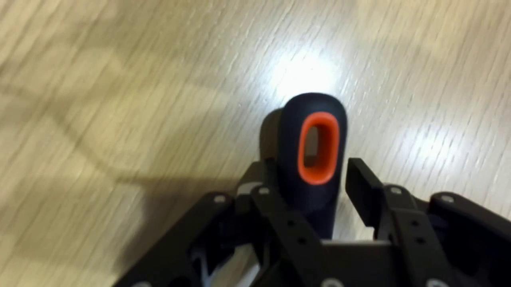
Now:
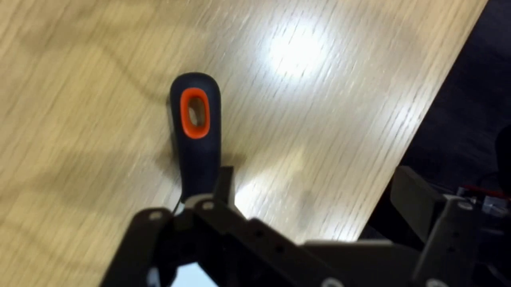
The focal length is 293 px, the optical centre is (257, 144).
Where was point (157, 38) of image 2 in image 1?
[223, 47]
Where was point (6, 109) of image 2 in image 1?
[11, 151]
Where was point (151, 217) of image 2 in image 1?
on the gripper
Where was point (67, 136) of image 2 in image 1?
[96, 187]
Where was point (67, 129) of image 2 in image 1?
[97, 177]
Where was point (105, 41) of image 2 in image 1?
[154, 52]
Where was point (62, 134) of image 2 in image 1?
[90, 184]
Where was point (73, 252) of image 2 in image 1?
out of view
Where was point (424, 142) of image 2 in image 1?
hidden
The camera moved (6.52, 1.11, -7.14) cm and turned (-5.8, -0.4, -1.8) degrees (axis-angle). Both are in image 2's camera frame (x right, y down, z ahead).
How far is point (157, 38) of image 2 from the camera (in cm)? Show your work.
In image 1: (223, 47)
Lens distortion: small
Corrected for the turn = (223, 47) rotated by (5.8, 0.4, 1.8) degrees = (227, 12)
Shift in x = 227 − 157 = 70 px
Pixels from centre = 227 − 257 = -30 px
Depth = (focal length × move right − pixels from centre × move ahead) ÷ shift = (293 × 6.52 − (-30) × (-7.14)) ÷ 70 = (1910.36 − 214.2) ÷ 70 = 1696.16 ÷ 70 = 24.2 cm
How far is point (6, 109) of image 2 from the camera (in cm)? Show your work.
In image 1: (11, 151)
Lens distortion: small
Corrected for the turn = (11, 151) rotated by (5.8, 0.4, 1.8) degrees = (14, 114)
Shift in x = 14 − 6 = 8 px, too small to triangulate
Depth ≈ 23.2 cm
